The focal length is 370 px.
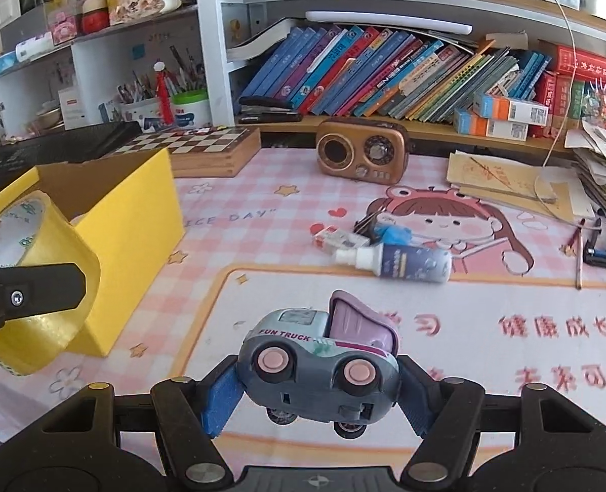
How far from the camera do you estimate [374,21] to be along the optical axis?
605mm

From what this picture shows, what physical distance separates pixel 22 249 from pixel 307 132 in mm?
627

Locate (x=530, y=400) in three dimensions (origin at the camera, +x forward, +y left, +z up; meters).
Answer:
(0.072, -0.054, -0.036)

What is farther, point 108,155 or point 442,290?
point 108,155

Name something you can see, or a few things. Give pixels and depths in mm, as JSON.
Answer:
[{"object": "desk mat", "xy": [481, 300], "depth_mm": 339}, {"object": "toy truck", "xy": [318, 367], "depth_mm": 110}]

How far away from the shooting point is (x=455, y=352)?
29.0cm

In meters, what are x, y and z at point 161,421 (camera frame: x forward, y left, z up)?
(0.070, 0.030, -0.037)

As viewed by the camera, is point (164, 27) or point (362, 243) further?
point (164, 27)

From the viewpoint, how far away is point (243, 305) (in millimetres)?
354

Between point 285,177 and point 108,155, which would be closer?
point 285,177

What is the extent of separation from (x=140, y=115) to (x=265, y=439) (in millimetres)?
884

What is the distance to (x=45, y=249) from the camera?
12.7cm

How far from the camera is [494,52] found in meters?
0.61

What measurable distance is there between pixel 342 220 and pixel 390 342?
357mm

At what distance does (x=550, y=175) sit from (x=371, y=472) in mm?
677

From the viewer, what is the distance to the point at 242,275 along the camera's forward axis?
39.3cm

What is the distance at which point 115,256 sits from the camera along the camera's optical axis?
12.68 inches

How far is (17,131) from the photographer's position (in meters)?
0.93
